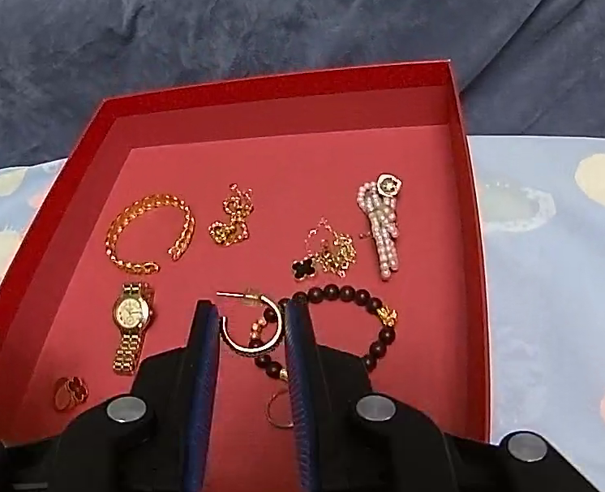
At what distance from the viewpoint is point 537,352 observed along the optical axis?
8.41 inches

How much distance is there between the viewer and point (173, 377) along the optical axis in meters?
0.09

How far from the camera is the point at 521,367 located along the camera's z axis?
0.693ft

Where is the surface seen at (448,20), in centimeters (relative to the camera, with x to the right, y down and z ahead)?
(20.5, -29.6, 60.6)

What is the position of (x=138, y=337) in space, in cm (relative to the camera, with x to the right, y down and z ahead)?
(-8.7, 5.1, 25.6)

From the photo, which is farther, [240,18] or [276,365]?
[240,18]

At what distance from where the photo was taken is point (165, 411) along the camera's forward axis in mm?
85

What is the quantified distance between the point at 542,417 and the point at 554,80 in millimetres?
583

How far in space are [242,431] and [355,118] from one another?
0.20 m

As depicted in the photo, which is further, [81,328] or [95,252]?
[95,252]

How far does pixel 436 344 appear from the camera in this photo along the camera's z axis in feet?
0.74

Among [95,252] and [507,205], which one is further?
[95,252]

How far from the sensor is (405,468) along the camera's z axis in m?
0.07

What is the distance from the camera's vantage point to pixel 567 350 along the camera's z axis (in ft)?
0.69

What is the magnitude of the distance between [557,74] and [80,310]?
2.175 feet

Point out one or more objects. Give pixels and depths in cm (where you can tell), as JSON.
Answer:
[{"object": "dark bead bracelet", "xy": [352, 296]}, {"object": "red tray", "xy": [477, 274], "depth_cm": 19.7}, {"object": "watch", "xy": [132, 323], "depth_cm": 25.5}, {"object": "matching hoop", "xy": [250, 327]}, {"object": "gold bangle", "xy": [152, 234]}]

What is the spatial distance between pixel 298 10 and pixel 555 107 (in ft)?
1.31

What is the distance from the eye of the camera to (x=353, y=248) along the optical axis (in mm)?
266
